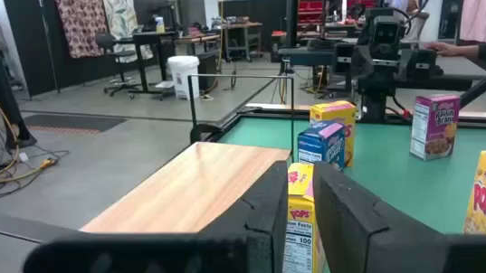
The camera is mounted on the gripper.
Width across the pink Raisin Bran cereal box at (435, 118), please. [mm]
82 mm.

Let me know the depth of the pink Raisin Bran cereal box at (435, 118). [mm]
546 mm.

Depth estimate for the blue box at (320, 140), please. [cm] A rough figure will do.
38 cm.

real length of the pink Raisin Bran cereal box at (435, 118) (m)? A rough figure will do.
0.12 m.

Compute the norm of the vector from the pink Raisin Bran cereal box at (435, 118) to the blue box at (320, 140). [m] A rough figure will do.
0.29 m.

